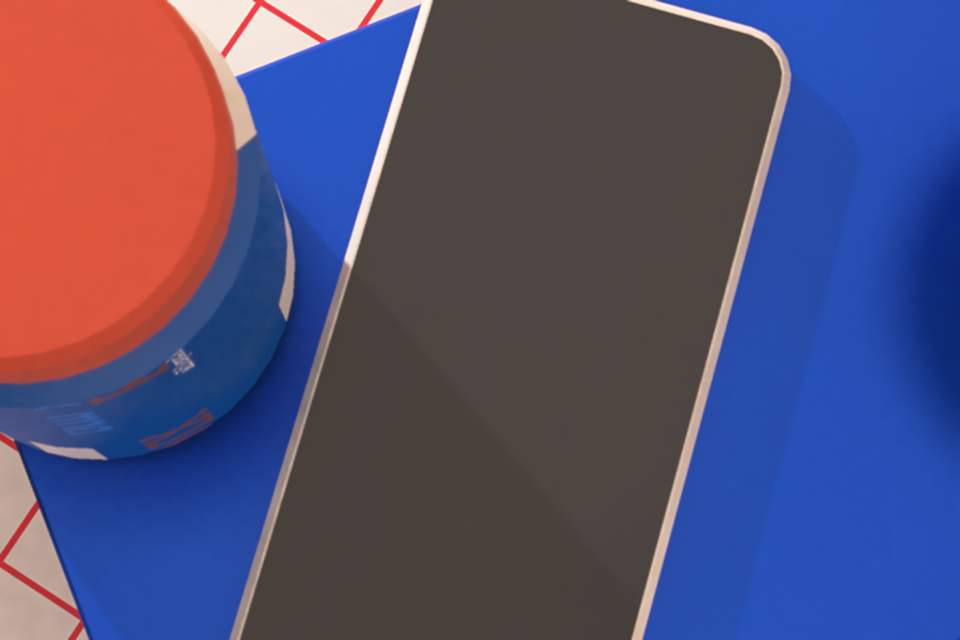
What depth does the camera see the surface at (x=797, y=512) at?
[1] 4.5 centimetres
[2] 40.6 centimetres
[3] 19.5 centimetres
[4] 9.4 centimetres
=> 2
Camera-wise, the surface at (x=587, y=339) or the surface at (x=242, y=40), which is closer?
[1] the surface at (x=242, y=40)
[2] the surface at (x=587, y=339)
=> 2
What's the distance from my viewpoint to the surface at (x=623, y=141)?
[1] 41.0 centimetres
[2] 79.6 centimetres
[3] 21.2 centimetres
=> 1
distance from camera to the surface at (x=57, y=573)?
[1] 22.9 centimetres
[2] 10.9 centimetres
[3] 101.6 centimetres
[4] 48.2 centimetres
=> 4
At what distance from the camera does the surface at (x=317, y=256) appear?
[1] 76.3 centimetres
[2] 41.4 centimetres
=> 2
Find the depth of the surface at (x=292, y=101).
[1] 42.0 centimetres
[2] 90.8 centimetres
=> 1
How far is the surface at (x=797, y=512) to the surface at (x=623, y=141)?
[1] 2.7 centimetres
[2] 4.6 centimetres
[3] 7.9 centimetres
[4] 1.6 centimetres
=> 3
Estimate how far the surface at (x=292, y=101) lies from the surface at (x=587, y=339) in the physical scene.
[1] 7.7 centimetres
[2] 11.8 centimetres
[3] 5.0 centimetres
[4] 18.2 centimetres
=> 1
